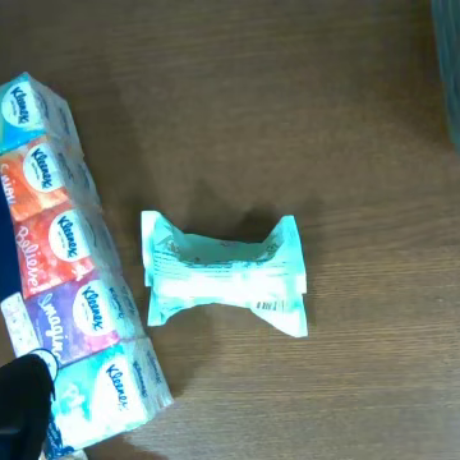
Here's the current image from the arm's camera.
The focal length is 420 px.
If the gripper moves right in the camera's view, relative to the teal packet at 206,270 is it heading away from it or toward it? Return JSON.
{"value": "away from it"}
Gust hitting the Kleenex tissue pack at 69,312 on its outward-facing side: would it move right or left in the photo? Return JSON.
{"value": "right"}
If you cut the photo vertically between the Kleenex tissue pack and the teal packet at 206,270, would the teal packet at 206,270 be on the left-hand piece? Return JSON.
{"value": "no"}
